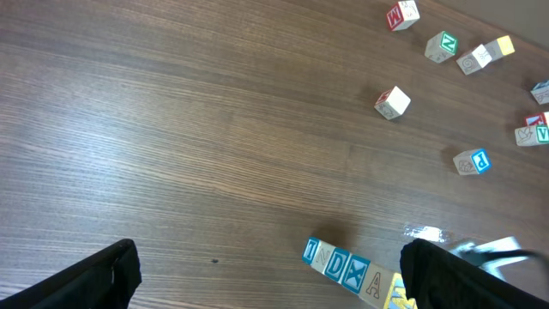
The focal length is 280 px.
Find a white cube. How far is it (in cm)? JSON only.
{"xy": [475, 58], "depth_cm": 42.7}
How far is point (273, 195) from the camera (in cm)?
34.2
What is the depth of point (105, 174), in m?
0.30
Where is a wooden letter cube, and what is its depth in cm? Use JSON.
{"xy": [393, 101], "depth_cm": 37.2}
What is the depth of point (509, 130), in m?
0.47
